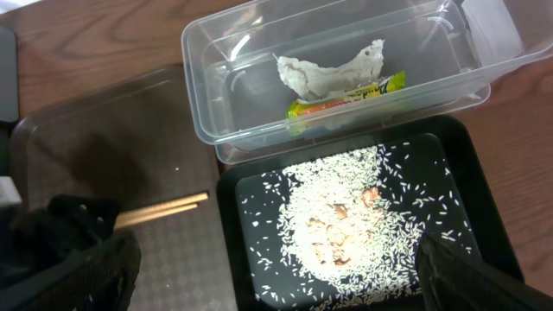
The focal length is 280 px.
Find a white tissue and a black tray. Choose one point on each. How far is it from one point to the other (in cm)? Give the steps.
White tissue: pixel (312, 80), depth ≈ 33.0 cm
Black tray: pixel (446, 130), depth ≈ 30.5 cm
Offset in the image plane ≈ 15.5 cm
Depth offset = 33.0 − 30.5 = 2.5 cm
Straight-line distance = √(offset in the image plane² + depth offset²) = √(15.5² + 2.5²) = 15.7 cm
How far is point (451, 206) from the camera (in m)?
0.308
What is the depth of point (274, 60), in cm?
36.8
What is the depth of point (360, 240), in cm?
31.5
